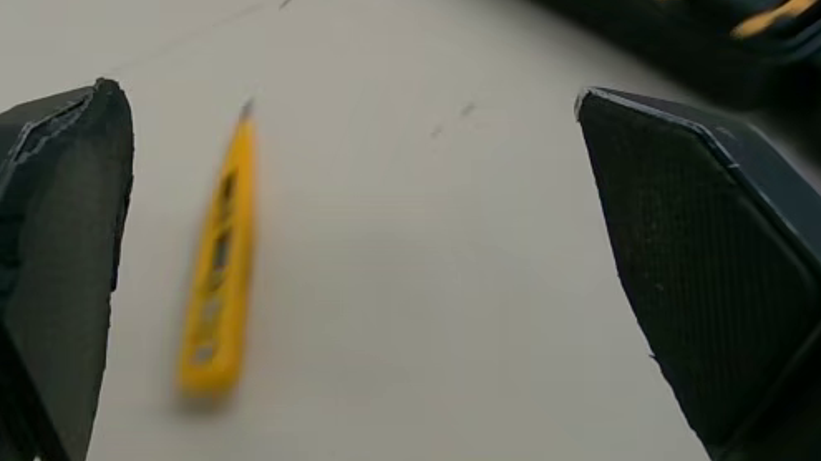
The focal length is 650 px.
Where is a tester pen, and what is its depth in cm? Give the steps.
Position in the image: (218, 259)
Edge pixels: (198, 247), (254, 253)
Size in the image = sqrt((254 - 198)**2 + (253 - 247)**2) = 56 px
Physical size ~ 2.0 cm
Distance = focal length * physical size / size in the image = 650 * 2.0 / 56 = 23.2 cm
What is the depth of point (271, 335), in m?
0.208
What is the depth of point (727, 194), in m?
0.065
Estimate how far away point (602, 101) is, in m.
0.093
